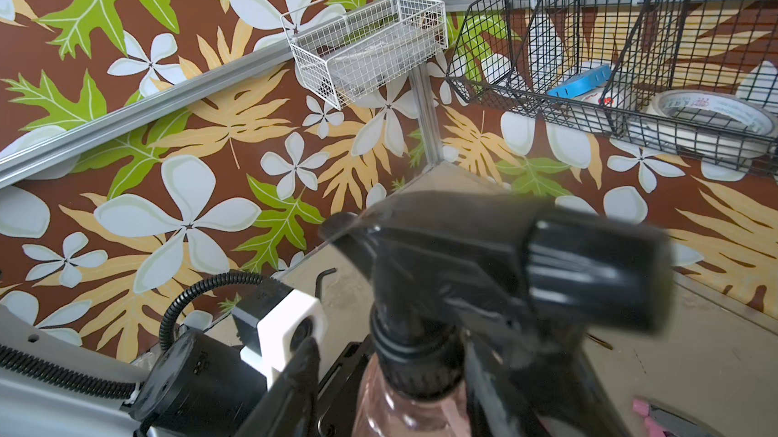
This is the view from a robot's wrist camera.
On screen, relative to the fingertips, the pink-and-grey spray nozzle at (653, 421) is lower.
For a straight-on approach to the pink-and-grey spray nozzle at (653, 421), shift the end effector 29.8 cm to the right and 29.6 cm down.
